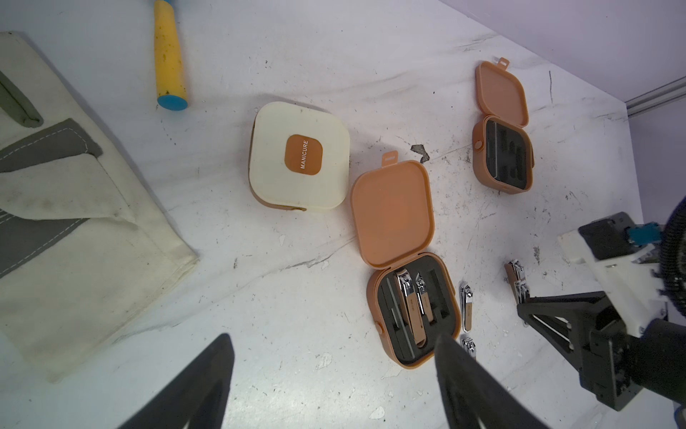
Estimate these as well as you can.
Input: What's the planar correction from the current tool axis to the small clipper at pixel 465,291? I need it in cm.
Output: 17 right, then 15 down
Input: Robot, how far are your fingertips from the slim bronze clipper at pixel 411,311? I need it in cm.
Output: 22
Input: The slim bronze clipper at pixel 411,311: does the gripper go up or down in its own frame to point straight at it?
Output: down
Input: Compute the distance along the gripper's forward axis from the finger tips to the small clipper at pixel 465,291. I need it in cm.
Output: 18
